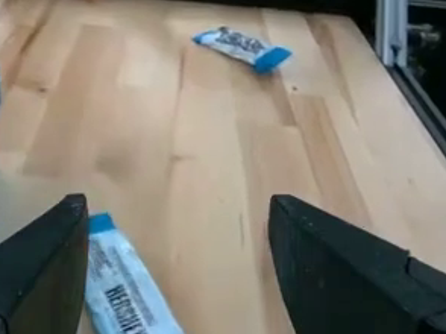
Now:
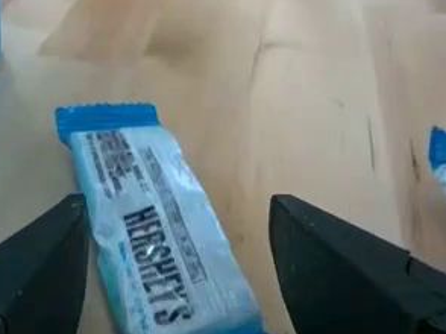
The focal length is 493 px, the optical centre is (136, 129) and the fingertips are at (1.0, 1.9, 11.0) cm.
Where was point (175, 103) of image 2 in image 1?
[120, 210]
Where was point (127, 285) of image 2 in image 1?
[112, 331]
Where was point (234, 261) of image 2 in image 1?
[169, 311]
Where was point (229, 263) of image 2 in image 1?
[167, 312]
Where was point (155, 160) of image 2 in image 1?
[118, 254]
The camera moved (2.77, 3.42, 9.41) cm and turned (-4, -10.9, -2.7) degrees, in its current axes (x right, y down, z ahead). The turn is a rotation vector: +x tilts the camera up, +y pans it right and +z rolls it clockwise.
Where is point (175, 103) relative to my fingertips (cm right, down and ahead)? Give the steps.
In image 1: (120, 210)
Lens distortion: small
With the camera's turn undone = (120, 210) rotated by (4, 10.9, 2.7) degrees = (211, 177)
Disparity in y = 177 - 103 = 74 px
Pixels from centre = 177 - 129 = 48 px
Depth = (focal length * move down - pixels from centre * move ahead) / disparity = (493 * 3.42 - 48 * 9.41) / 74 = (1686.06 - 451.68) / 74 = 1234.38 / 74 = 16.7 cm
Right of the camera = (x - centre x) * depth / focal length = (175 - 136) * 16.7 / 493 = 1.3 cm
Down from the camera = (y - centre y) * depth / focal length = (103 - 129) * 16.7 / 493 = -0.9 cm
Offset = (right, down, depth) - fingertips = (1.3, -0.9, 16.7) - (1.0, 1.9, 11.0) = (0.3, -2.8, 5.7) cm
Between the fingers? no
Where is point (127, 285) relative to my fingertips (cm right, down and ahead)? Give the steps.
In image 1: (112, 331)
Lens distortion: small
With the camera's turn undone = (112, 331) rotated by (4, 10.9, 2.7) degrees = (197, 294)
Disparity in x = 197 - 127 = 70 px
Pixels from centre = 197 - 136 = 61 px
Depth = (focal length * move right - pixels from centre * move ahead) / disparity = (493 * 2.77 - 61 * 9.41) / 70 = (1365.61 - 574.01) / 70 = 791.6 / 70 = 11.3 cm
Right of the camera = (x - centre x) * depth / focal length = (127 - 136) * 11.3 / 493 = -0.2 cm
Down from the camera = (y - centre y) * depth / focal length = (285 - 129) * 11.3 / 493 = 3.6 cm
Offset = (right, down, depth) - fingertips = (-0.2, 3.6, 11.3) - (1.0, 1.9, 11.0) = (-1.2, 1.7, 0.3) cm
Between the fingers? maybe
